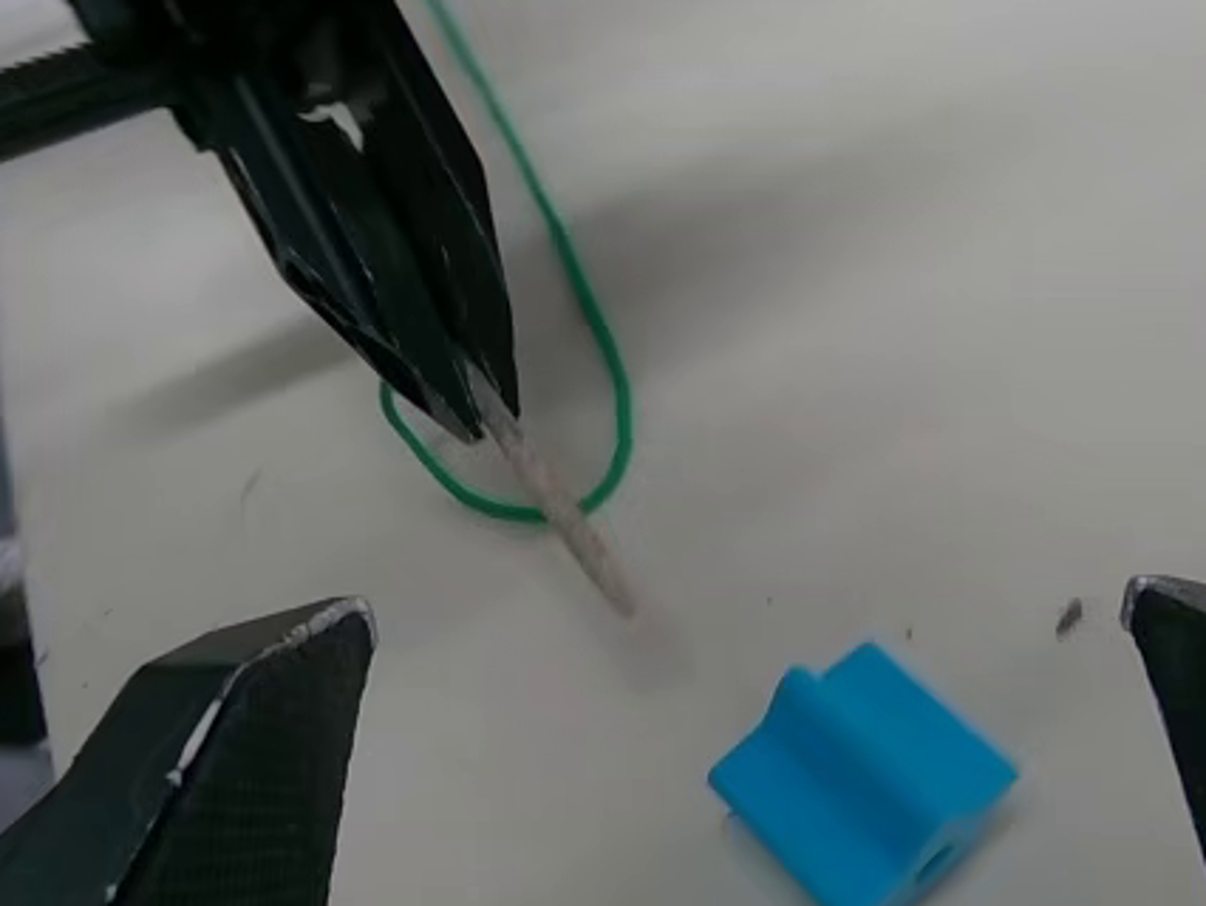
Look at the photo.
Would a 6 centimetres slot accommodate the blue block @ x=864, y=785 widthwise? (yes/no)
yes
